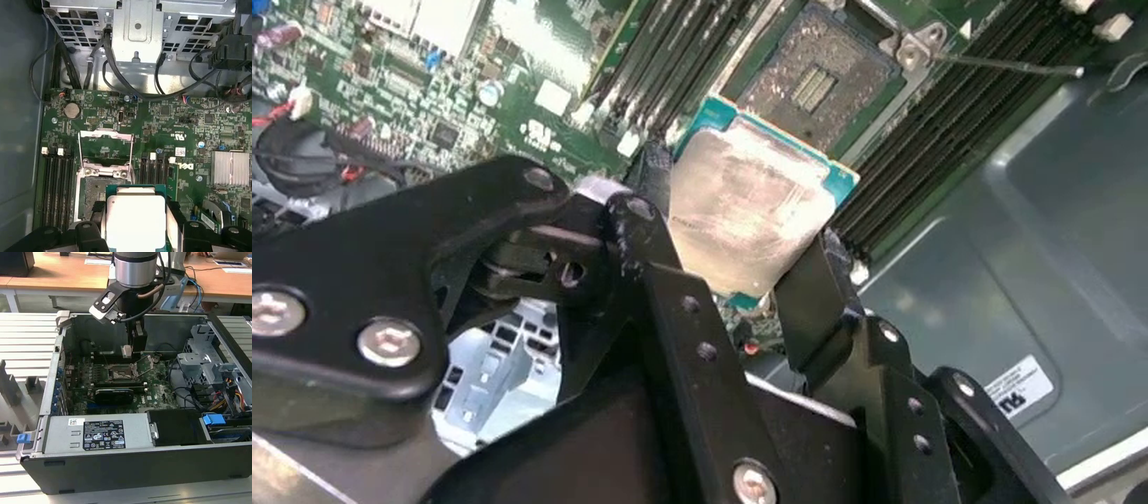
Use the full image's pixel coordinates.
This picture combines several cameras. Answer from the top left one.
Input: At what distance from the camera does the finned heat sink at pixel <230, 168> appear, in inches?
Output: 10.2 inches
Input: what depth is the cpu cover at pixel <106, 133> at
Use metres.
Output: 0.229 metres
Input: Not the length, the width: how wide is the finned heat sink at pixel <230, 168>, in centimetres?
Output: 4.6 centimetres
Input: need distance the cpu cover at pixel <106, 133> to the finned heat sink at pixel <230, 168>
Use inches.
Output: 6.4 inches
